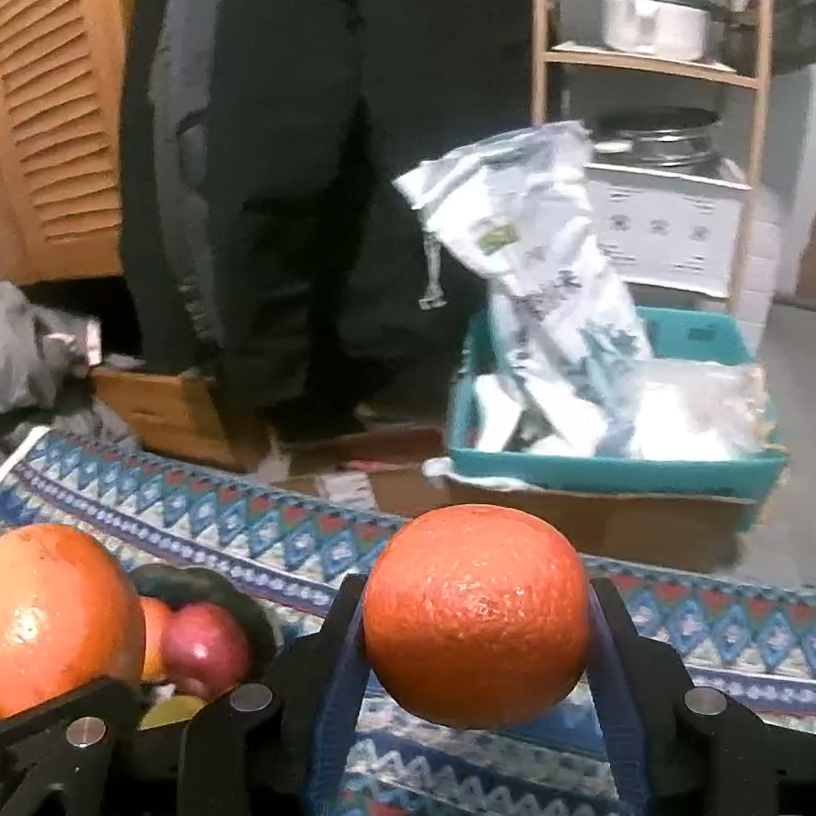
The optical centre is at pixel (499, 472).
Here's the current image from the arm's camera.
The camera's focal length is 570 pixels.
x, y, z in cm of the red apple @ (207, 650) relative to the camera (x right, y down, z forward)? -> -17.5, 13.0, 32.4
